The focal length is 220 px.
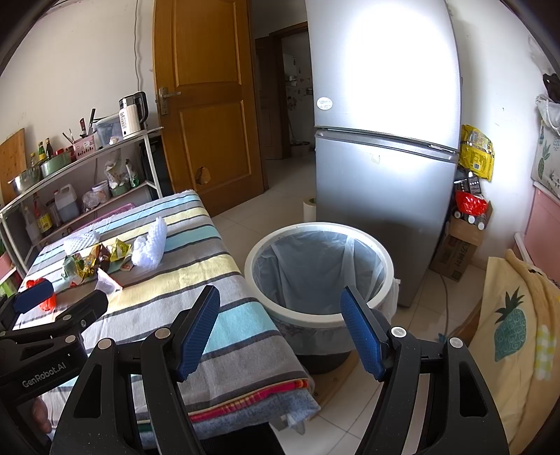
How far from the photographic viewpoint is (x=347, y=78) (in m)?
0.500

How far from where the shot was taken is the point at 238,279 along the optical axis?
0.855 feet

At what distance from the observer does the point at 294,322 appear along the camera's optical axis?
0.819ft

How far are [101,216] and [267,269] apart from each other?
4.082ft

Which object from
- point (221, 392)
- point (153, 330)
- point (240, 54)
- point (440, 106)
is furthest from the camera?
point (240, 54)

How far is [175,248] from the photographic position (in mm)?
327

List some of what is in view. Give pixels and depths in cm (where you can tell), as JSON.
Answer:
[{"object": "silver fridge", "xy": [382, 140], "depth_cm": 52.6}, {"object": "clear liner", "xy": [319, 273]}, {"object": "pineapple-print cloth", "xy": [511, 326]}, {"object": "cardboard box", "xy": [459, 249], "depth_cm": 72.7}]

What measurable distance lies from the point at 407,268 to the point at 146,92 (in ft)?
6.132

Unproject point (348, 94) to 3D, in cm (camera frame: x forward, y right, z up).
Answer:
(52.7, 21.3, 42.6)

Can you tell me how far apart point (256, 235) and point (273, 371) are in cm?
115.5

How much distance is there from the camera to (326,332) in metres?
0.260

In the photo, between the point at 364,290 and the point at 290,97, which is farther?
the point at 290,97

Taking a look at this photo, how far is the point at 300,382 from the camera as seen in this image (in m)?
0.147

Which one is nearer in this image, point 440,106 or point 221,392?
point 221,392

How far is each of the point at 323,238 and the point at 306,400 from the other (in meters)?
0.334

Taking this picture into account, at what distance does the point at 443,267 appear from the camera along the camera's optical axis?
0.815 metres

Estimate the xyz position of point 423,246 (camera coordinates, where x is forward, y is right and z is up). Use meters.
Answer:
(0.567, 0.455, -0.035)

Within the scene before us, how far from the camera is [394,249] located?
647mm
